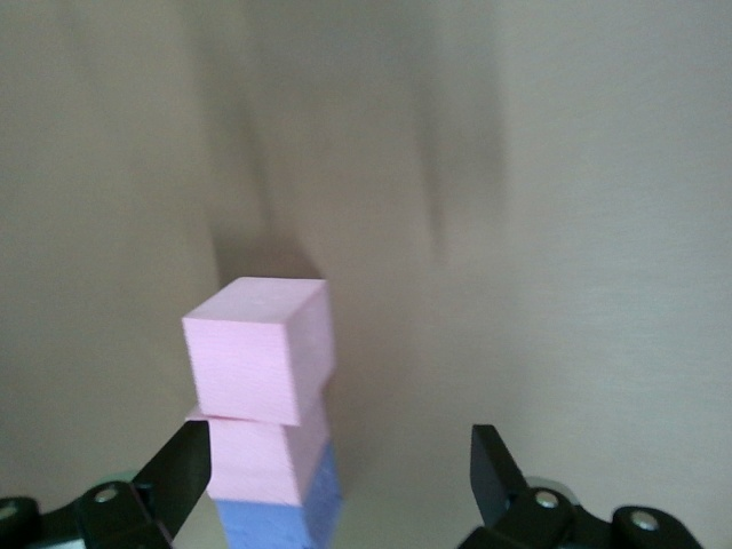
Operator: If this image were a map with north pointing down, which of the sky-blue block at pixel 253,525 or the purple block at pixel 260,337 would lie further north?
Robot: the sky-blue block
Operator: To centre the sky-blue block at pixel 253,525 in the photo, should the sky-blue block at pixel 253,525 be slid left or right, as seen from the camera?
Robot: right
